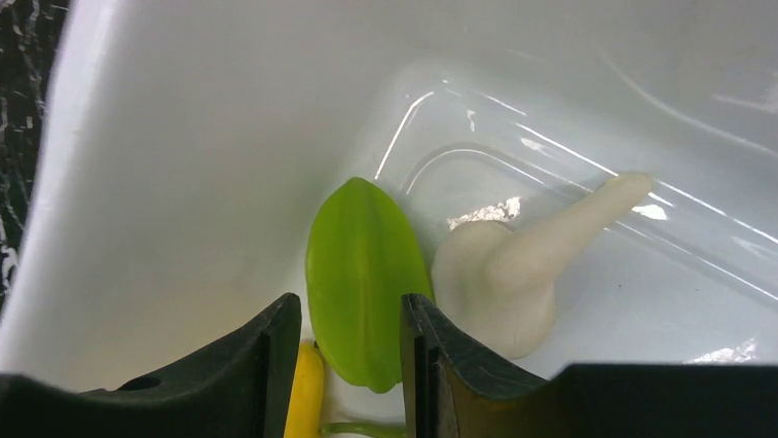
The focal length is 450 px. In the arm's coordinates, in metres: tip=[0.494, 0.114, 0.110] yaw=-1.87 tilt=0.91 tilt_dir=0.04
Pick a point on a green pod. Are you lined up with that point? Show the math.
Green pod: at (365, 262)
Where the gripper would land if lowered straight down: (392, 288)
Error right in the image ≈ -0.011 m
Error up in the image ≈ 0.011 m
Image right, in the arm's axes = (cos(yaw), sin(yaw)) = (cos(-1.87), sin(-1.87)) = (-0.295, -0.956)
Image up, in the arm's axes = (-sin(yaw), cos(yaw)) = (0.956, -0.295)
Move = error right × image right + error up × image up = -0.011 × (-0.295, -0.956) + 0.011 × (0.956, -0.295) = (0.014, 0.007) m
Target = tip + move = (0.494, 0.114) + (0.014, 0.007) = (0.508, 0.121) m
Length of the move = √(0.014² + 0.007²) = 0.016 m
Lined up (within 0.02 m)? 0.016 < 0.02, so yes
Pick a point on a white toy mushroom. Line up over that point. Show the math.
White toy mushroom: at (498, 264)
Where the gripper would land if lowered straight down: (392, 288)
Error right in the image ≈ 0.043 m
Error up in the image ≈ 0.011 m
Image right, in the arm's axes = (cos(yaw), sin(yaw)) = (cos(-1.87), sin(-1.87)) = (-0.295, -0.956)
Image up, in the arm's axes = (-sin(yaw), cos(yaw)) = (0.956, -0.295)
Move = error right × image right + error up × image up = 0.043 × (-0.295, -0.956) + 0.011 × (0.956, -0.295) = (-0.002, -0.044) m
Target = tip + move = (0.494, 0.114) + (-0.002, -0.044) = (0.492, 0.070) m
Length of the move = √((-0.002)² + (-0.044)²) = 0.044 m
Already lined up (within 0.02 m)? 0.044 ≥ 0.02, so no
